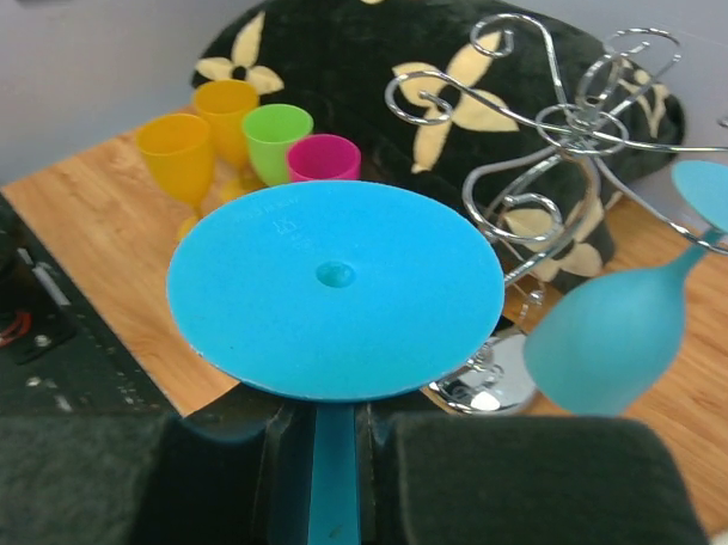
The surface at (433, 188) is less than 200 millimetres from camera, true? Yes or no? no
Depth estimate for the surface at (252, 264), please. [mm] about 104 millimetres
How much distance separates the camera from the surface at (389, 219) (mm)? about 118 millimetres
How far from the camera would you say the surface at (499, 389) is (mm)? about 512 millimetres
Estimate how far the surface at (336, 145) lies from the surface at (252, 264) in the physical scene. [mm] about 473 millimetres
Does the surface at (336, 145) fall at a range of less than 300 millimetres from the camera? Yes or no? no
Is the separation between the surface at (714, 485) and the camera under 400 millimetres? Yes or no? no
